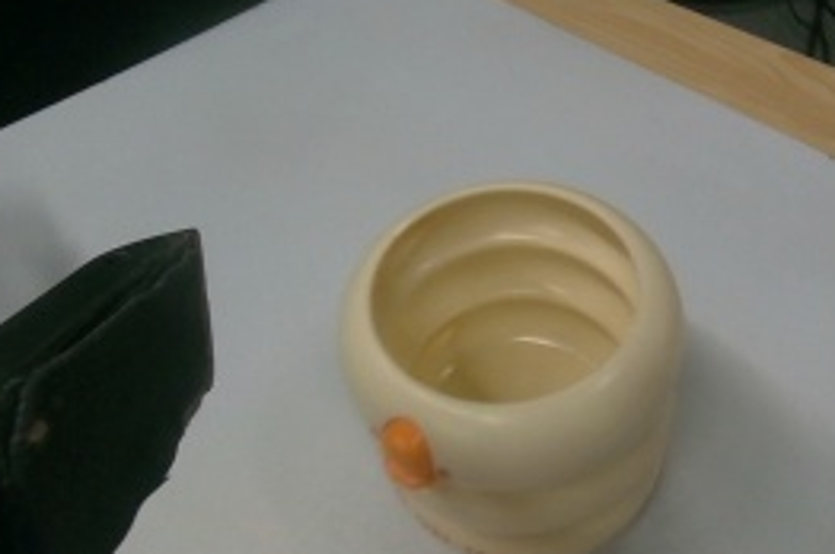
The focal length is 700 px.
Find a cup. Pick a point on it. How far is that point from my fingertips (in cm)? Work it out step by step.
Where the fingertips would meet: pixel (528, 259), depth: about 11.2 cm
Cup: pixel (511, 339), depth: about 26.7 cm
Forward = object depth - fingertip depth = 26.7 - 11.2 = 15.5 cm
Right of the fingertips: about 0.6 cm
Down from the fingertips: about 4.0 cm
Distance = sqrt(forward^2 + right^2 + down^2) = sqrt(15.5^2 + 0.6^2 + 4.0^2) = 16.0 cm
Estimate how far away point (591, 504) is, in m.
0.202
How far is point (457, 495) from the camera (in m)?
0.194
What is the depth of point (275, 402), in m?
0.295
